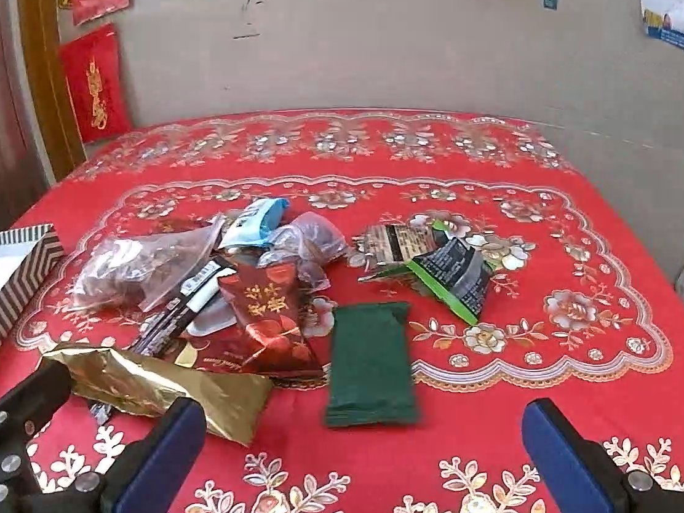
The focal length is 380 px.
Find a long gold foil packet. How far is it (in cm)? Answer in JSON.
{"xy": [133, 383], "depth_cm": 16.9}
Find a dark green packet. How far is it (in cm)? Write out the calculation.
Location: (372, 389)
Opposite edges: (330, 366), (410, 362)
Span in pixels = sqrt((410 - 330)^2 + (366 - 362)^2) = 80 px
Physical span ≈ 4.7 cm
Distance from the camera = focal length * physical span / span in pixels = 380 * 4.7 / 80 = 22.3 cm
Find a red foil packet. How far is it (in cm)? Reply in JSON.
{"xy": [262, 297], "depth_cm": 22.9}
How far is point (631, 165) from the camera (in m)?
0.67
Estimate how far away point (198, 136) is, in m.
0.56
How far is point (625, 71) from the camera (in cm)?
53.9
